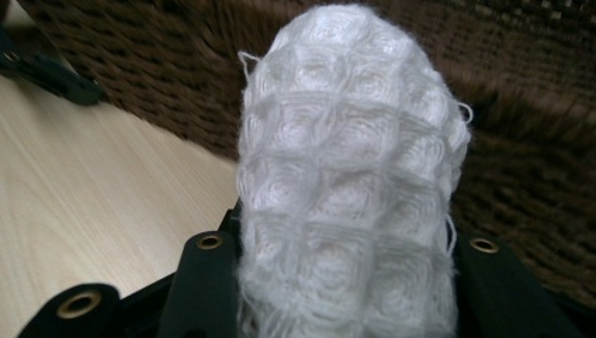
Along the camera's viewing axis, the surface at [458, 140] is 2.8 inches out.
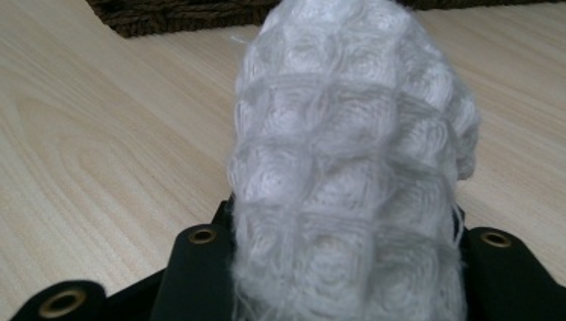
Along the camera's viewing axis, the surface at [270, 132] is 2.7 inches out.
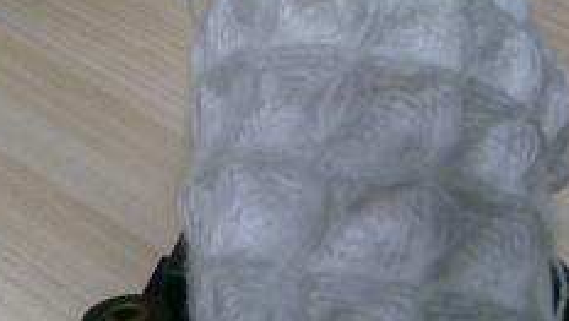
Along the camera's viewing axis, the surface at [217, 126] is 3.0 inches out.
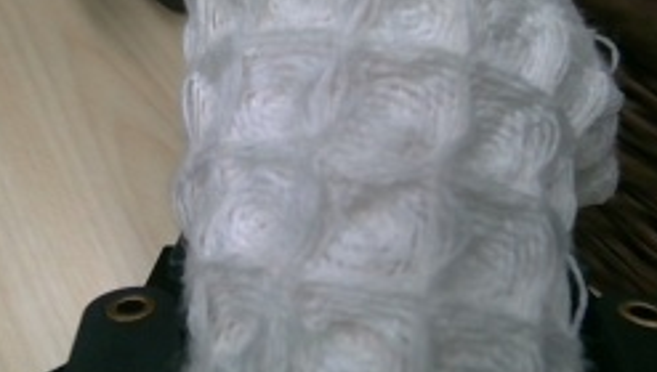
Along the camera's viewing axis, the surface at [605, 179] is 3.4 inches out.
